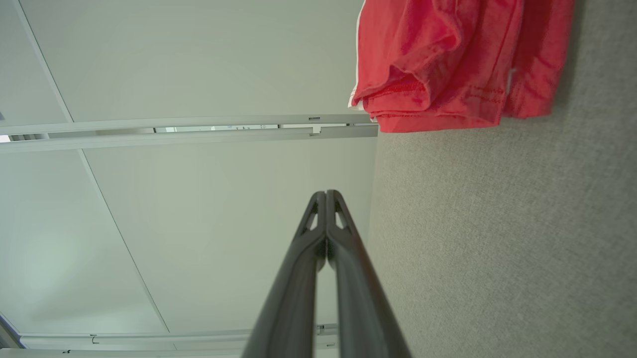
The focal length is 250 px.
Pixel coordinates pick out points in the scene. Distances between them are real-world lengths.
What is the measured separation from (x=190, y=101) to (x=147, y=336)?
1083 millimetres

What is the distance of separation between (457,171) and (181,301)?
1165mm

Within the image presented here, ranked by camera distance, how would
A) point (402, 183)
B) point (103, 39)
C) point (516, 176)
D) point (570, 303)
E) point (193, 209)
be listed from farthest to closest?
point (193, 209), point (103, 39), point (402, 183), point (516, 176), point (570, 303)

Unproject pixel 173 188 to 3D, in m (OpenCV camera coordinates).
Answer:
(-0.468, 0.034, 0.794)

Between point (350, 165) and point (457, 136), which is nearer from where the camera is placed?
point (457, 136)

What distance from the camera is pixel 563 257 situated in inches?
5.24

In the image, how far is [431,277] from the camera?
0.27m

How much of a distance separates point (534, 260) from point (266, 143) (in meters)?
0.71

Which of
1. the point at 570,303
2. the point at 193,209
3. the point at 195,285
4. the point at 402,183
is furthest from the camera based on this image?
the point at 195,285

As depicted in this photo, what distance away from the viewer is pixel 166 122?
27.87 inches

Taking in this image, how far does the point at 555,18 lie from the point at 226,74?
71.3 cm

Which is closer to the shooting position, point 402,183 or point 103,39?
point 402,183

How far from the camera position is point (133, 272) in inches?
36.07

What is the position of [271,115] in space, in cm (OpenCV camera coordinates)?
(-14.0, -19.1, 74.6)

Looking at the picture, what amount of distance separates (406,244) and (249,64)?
2.040ft

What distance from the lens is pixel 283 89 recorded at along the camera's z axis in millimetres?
722

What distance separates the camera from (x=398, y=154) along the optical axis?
0.35 metres

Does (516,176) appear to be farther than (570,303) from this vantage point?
Yes

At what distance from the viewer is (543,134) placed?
0.458 ft

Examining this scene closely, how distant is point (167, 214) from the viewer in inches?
32.71

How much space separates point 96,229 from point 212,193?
1.440 feet

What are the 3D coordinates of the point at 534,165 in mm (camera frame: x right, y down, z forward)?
(133, -7, 146)

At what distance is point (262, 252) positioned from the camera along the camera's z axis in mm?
944
